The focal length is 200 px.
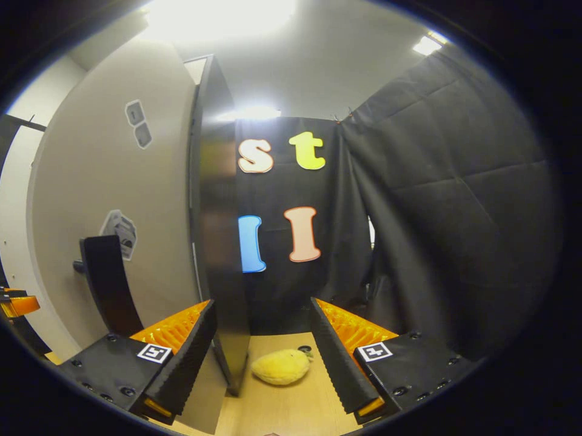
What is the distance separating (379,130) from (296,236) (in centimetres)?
74.7

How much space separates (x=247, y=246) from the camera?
2.738 ft

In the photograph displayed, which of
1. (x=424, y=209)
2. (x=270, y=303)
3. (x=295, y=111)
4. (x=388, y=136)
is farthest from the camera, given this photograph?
(x=295, y=111)

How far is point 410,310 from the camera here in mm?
594

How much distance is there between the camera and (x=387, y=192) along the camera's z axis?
2.641 feet

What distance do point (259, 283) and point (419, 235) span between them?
0.746 meters

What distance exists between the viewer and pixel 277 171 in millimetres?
972

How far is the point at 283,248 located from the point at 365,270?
45.0 cm

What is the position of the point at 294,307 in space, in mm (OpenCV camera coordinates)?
(35, 532, 918)

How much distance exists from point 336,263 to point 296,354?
610 mm

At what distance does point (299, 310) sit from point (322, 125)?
1281 millimetres

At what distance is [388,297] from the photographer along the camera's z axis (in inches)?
30.16

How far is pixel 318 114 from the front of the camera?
1172 millimetres

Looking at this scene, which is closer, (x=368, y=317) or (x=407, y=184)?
(x=407, y=184)

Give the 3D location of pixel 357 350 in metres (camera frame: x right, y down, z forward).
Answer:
(0.035, 0.070, 0.067)

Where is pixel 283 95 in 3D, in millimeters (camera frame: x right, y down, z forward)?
(-14, -982, 1108)

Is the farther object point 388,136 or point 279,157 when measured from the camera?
point 279,157

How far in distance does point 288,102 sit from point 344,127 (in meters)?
0.428

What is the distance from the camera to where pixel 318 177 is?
1.058 m

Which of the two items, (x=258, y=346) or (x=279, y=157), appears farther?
(x=279, y=157)

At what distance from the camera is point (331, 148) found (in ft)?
3.698

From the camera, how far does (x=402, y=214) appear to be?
28.25 inches

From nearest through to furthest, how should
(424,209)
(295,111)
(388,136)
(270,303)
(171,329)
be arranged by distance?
(171,329)
(424,209)
(388,136)
(270,303)
(295,111)
